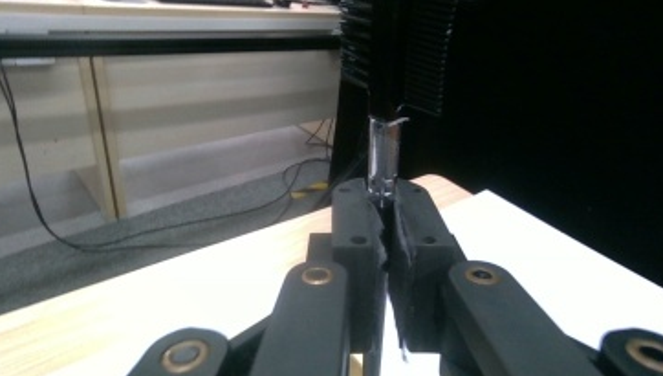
Q1. Tell me the distance from the camera to the pen near x=385, y=160.
A. 5.2cm B. 9.3cm C. 16.5cm
A1. B.

Q2. how far away is point x=319, y=15 from the pen near x=385, y=160
A. 91.4cm B. 160.5cm
A2. B.

Q3. Can you measure point x=422, y=199 to point x=475, y=349?
A. 4.2cm B. 7.4cm
A3. A.

Q4. Need the camera-distance difference: point x=288, y=8 minus point x=295, y=43.
A. 189.4cm B. 42.8cm C. 90.0cm
A4. B.

Q5. Point x=581, y=68 — depth?
A. 101.0cm B. 62.8cm
A5. A.

Q6. Where along the depth axis is point x=488, y=109, counting from the camera?
A. 125.2cm B. 392.6cm C. 221.7cm
A6. A.

